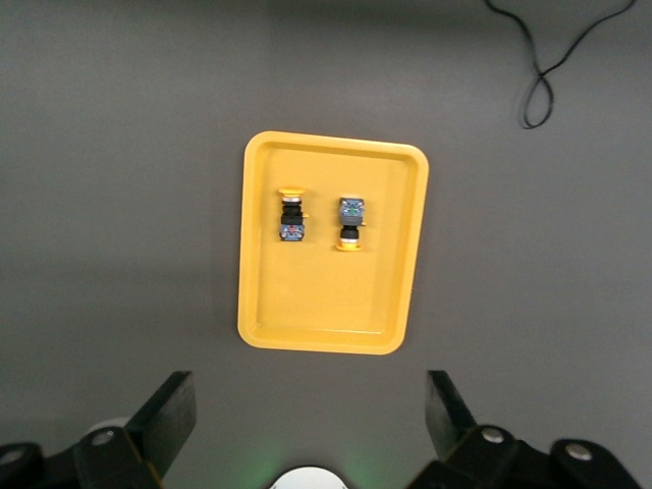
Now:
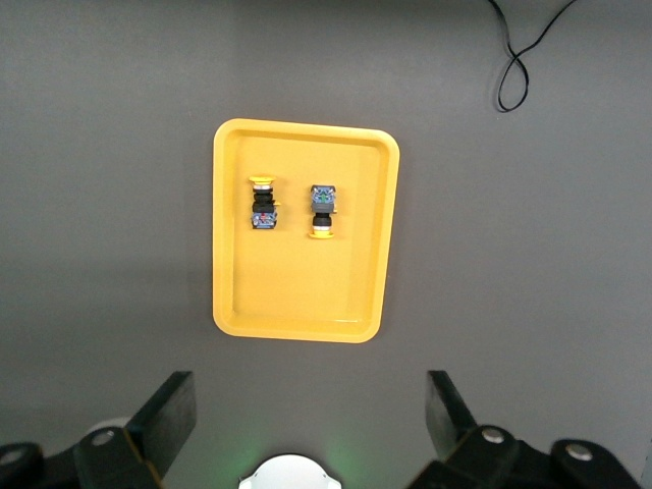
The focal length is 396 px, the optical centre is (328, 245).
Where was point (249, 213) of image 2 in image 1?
[276, 225]
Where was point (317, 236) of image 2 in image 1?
[344, 249]
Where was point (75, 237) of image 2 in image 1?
[98, 248]
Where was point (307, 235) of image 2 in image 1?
[334, 248]
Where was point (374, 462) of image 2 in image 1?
[393, 473]
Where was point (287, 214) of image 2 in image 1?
[315, 226]
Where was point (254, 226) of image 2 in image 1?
[282, 238]
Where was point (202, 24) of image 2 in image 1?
[235, 37]
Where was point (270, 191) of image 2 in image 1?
[299, 203]
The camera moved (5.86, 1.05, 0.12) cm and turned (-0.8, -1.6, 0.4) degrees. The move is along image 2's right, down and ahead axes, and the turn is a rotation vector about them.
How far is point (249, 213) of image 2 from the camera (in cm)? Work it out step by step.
Same point in image 1: (276, 225)
Lens distortion: small
Corrected for the turn = (276, 225) rotated by (0.8, 1.6, -0.4) degrees = (287, 220)
Disparity in x = 287 - 249 = 38 px
Pixels from centre = 287 - 328 = -41 px
Depth = (focal length * move right - pixels from centre * move ahead) / disparity = (396 * 5.86 - (-41) * 0.12) / 38 = (2320.56 - (-4.92)) / 38 = 2325.48 / 38 = 61.2 cm
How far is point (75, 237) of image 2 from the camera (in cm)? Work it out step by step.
Same point in image 1: (98, 248)
Lens distortion: small
Corrected for the turn = (98, 248) rotated by (0.8, 1.6, -0.4) degrees = (113, 244)
Disparity in x = 113 - 75 = 38 px
Pixels from centre = 113 - 328 = -215 px
Depth = (focal length * move right - pixels from centre * move ahead) / disparity = (396 * 5.86 - (-215) * 0.12) / 38 = (2320.56 - (-25.8)) / 38 = 2346.36 / 38 = 61.7 cm
